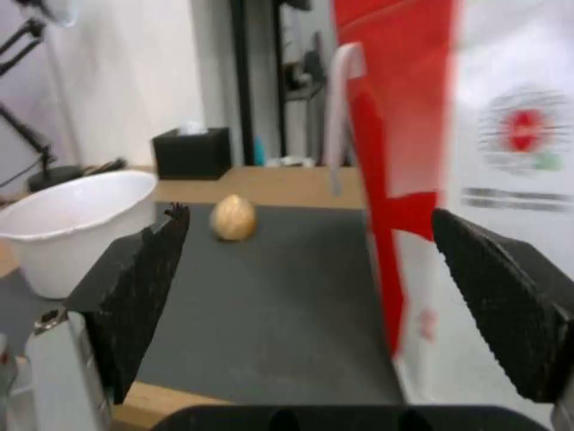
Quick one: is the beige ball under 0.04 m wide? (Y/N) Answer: N
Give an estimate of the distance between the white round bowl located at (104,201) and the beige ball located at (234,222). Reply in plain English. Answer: That's roughly 0.279 m.
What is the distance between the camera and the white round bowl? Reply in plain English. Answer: The camera is 0.587 m from the white round bowl.
